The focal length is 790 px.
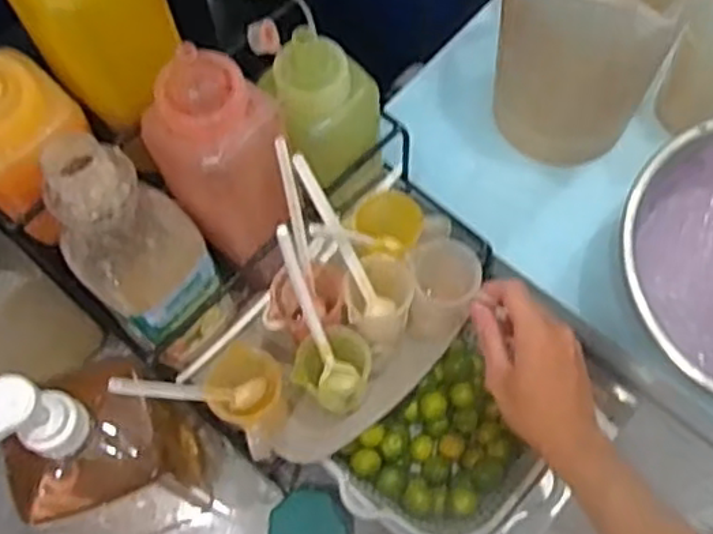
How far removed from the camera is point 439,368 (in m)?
0.698

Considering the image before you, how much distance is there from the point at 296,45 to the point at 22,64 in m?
0.173

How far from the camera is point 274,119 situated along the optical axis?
537mm

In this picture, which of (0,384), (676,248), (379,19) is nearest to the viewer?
(0,384)

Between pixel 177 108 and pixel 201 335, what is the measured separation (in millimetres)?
195

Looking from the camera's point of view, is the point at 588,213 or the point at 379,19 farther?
the point at 379,19

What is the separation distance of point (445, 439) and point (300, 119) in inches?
12.20

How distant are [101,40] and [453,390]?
39.5 centimetres

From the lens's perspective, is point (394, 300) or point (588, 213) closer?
point (394, 300)

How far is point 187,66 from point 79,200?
0.102 meters

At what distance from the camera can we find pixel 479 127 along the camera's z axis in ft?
2.598

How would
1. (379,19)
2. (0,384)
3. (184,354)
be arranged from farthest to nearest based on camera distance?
(379,19), (184,354), (0,384)

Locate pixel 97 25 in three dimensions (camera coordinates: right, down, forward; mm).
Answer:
(-155, -145, 505)

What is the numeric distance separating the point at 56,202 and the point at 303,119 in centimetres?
18.5

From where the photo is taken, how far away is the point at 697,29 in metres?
0.734

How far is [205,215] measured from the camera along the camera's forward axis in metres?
0.571

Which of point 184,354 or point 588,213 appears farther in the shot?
point 588,213

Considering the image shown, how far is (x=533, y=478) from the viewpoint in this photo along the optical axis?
2.048 feet

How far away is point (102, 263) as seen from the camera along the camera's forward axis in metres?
0.529

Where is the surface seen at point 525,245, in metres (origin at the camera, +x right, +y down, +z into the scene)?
(0.159, -0.019, 0.737)

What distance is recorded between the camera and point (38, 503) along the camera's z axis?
559 mm

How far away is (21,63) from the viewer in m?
0.507

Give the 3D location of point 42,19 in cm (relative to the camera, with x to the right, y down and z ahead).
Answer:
(-18.4, -14.5, 49.9)
